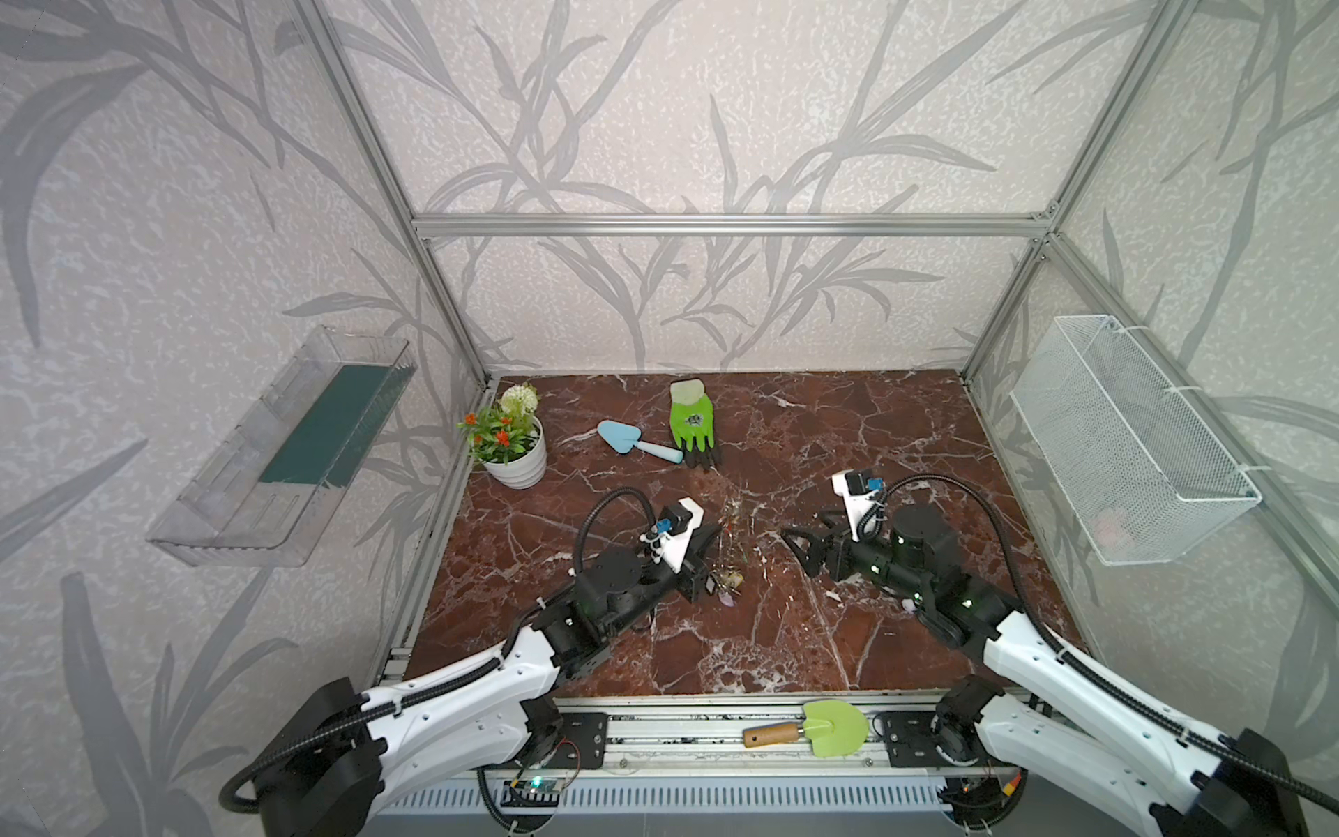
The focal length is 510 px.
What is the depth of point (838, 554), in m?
0.667
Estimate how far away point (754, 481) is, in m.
1.044
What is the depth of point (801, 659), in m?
0.825
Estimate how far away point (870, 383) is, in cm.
121.8
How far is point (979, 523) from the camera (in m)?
0.981
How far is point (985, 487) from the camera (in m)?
1.036
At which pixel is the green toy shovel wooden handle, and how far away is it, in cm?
(837, 720), 76.1 cm
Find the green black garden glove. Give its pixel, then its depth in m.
(692, 409), 1.153 m
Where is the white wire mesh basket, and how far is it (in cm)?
(1137, 489), 77.8 cm
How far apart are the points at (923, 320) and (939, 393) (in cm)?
17.7
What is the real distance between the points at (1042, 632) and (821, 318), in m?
0.783
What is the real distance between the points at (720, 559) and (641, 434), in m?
0.435
